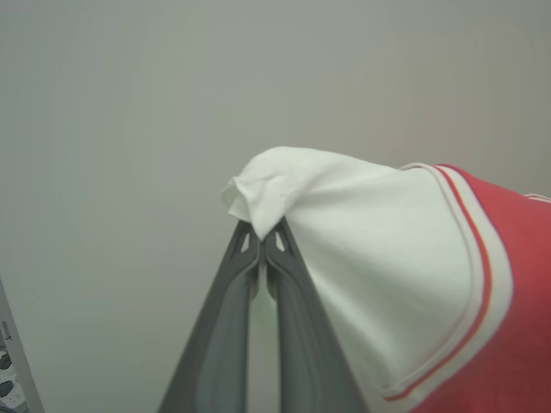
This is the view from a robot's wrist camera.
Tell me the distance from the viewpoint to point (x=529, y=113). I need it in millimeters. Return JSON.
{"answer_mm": 369}
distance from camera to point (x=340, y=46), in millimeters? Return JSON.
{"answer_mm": 310}
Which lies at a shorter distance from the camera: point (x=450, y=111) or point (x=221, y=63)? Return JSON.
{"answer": "point (x=221, y=63)"}
